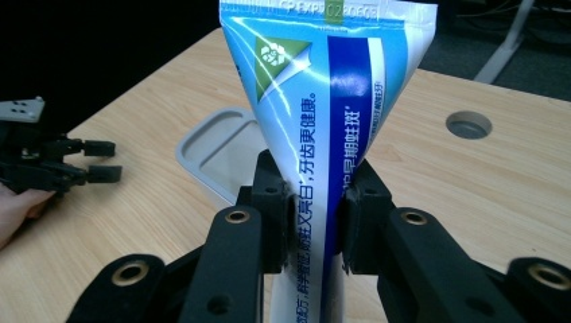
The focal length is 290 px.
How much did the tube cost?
I can't tell the tube's price from this photo.
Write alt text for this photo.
A black gripper holds a blue-and-white tube above a light wooden table.
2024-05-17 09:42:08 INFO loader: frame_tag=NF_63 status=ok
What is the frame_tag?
The frame_tag is NF_63.
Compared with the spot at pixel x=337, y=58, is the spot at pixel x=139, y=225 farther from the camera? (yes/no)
Yes.
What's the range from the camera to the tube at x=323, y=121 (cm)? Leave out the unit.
7.5
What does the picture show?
A close view of black gripper jaws holding a blue-and-white tube with Chinese text, with a wooden table, a grey tray and another black device behind it.
